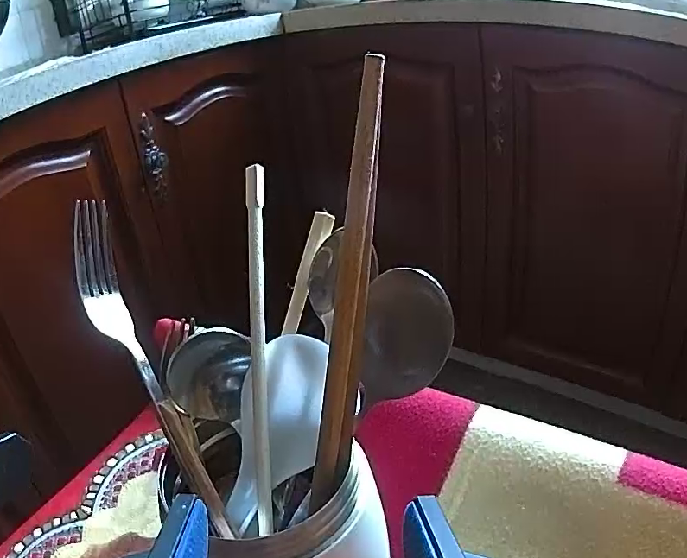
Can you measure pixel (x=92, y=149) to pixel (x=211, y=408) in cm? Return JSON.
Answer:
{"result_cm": 65.0}
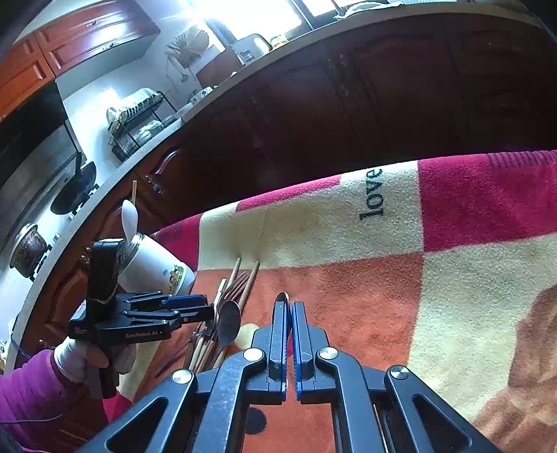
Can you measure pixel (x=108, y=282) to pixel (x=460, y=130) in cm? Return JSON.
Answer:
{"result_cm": 102.6}
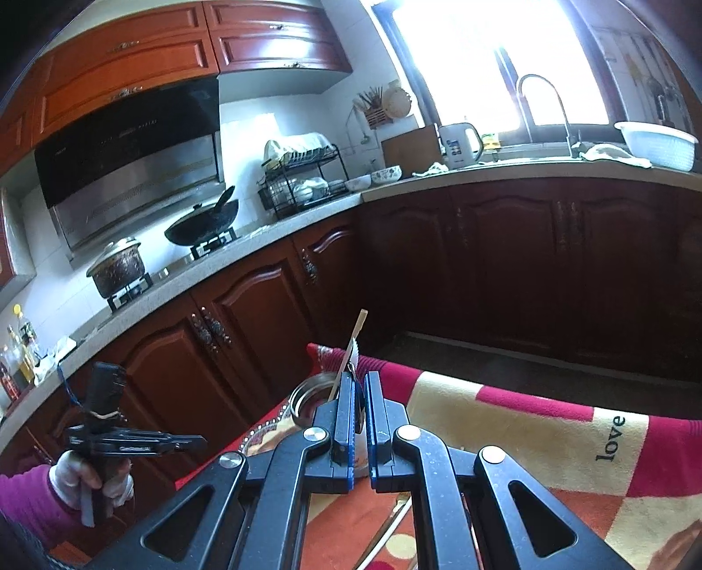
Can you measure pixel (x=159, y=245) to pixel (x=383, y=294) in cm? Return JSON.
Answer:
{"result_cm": 113.0}
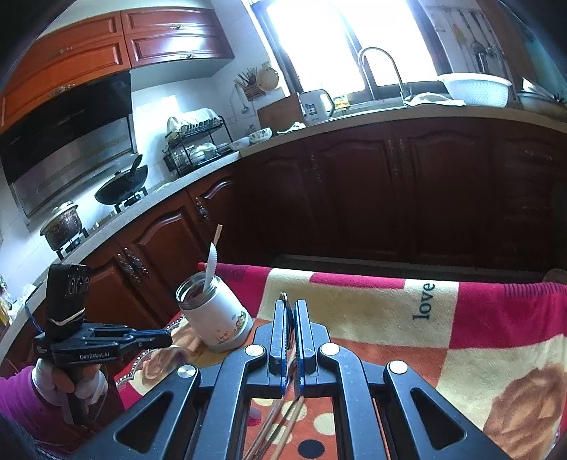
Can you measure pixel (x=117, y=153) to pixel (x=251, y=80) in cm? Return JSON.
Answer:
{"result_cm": 110.7}
